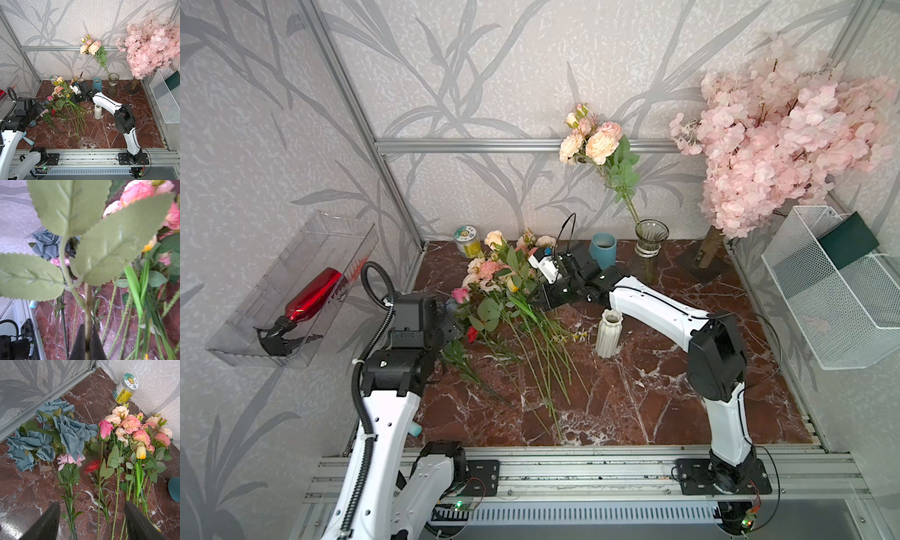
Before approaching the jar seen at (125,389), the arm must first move 5.4 inches to the right and 4.2 inches up.
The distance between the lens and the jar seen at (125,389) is 16.4 inches.
